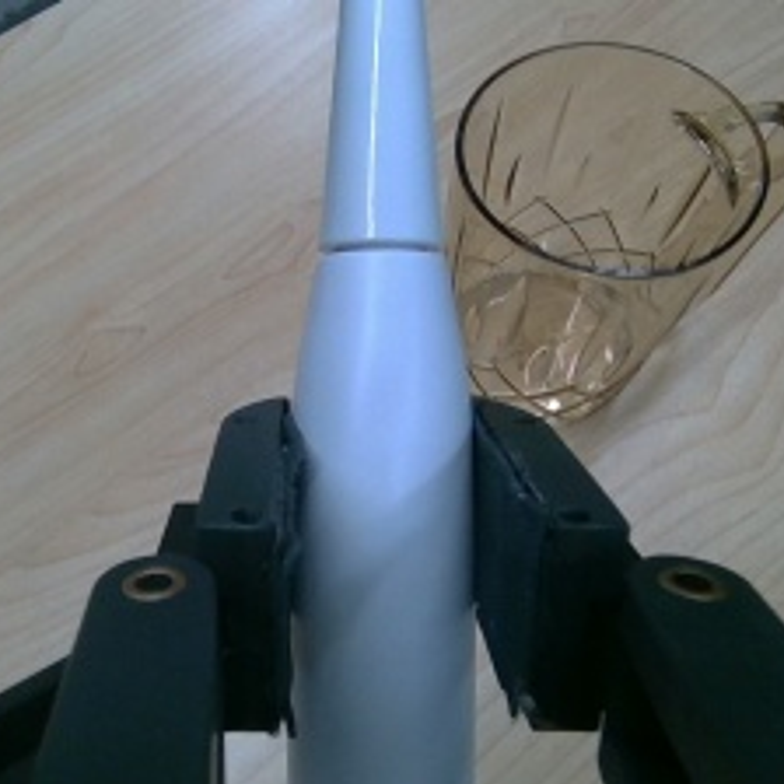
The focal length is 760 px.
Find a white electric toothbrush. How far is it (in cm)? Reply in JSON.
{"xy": [386, 631], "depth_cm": 9.1}
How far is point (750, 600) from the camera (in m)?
0.068
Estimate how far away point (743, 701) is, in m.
0.056
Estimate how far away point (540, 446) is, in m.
0.090
